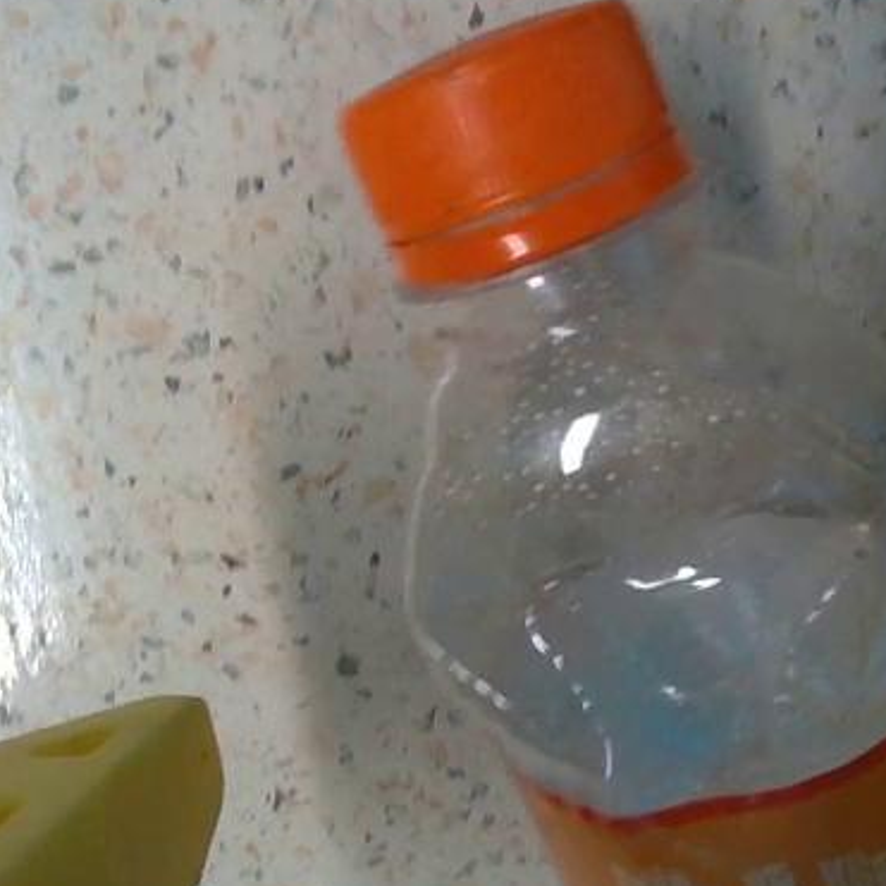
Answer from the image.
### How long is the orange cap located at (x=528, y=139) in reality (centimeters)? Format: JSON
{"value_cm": 3.1}

